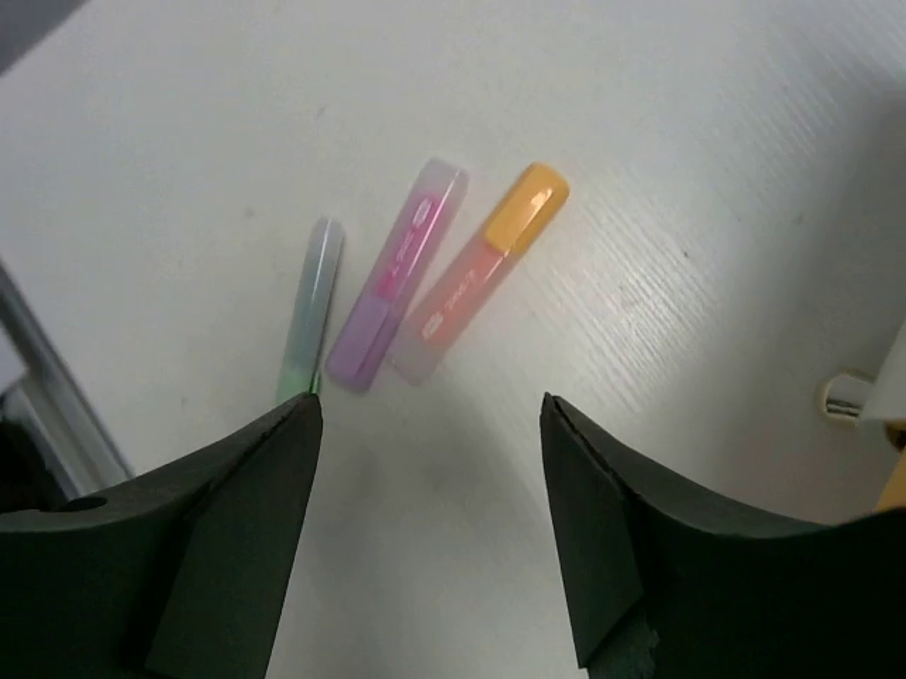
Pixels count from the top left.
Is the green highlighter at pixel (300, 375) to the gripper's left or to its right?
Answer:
Left
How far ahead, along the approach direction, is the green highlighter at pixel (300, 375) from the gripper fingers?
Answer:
Around 7.8 centimetres
